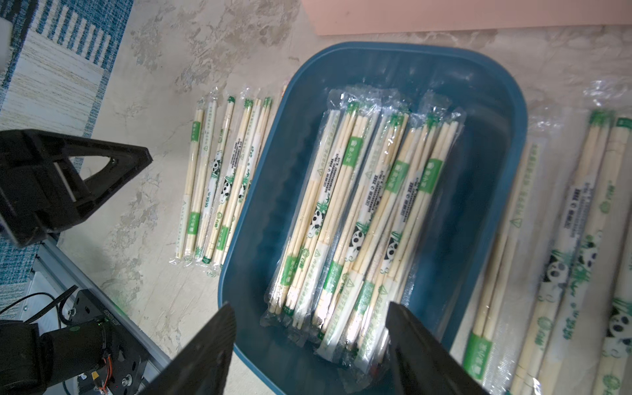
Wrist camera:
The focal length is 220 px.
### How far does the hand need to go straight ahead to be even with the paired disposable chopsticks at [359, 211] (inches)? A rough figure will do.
5 inches

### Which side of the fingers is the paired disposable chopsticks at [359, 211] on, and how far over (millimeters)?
43 millimeters to the right

